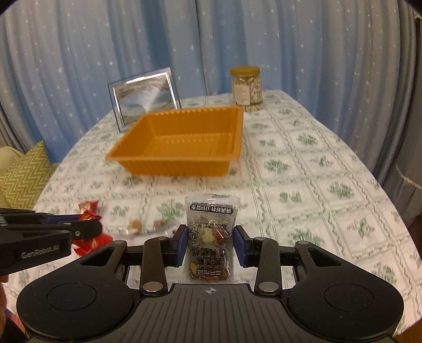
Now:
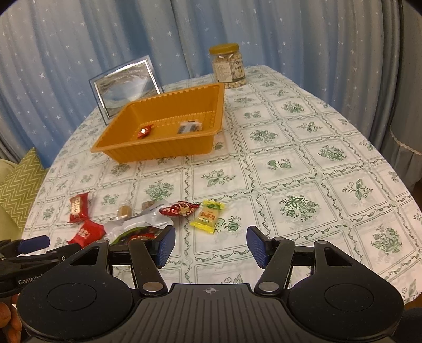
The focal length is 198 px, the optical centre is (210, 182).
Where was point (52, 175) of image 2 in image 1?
[60, 175]
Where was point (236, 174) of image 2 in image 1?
[249, 202]
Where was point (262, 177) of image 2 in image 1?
[273, 209]
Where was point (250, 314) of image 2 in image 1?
on the gripper
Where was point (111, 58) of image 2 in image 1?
[131, 64]
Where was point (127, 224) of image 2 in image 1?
[138, 240]
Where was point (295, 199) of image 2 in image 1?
[302, 233]
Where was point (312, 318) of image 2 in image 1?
on the gripper
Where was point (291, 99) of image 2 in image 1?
[306, 130]
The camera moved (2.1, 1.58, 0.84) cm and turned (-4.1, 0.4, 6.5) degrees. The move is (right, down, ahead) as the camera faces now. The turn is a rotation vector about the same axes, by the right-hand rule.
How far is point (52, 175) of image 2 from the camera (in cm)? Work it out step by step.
Match in image 1: (60, 175)
Lens distortion: too large to triangulate
Depth ≈ 45.3 cm
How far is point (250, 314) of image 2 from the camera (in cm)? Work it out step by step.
Match in image 1: it moves with the camera, so can't triangulate
Depth ≈ 4.4 cm
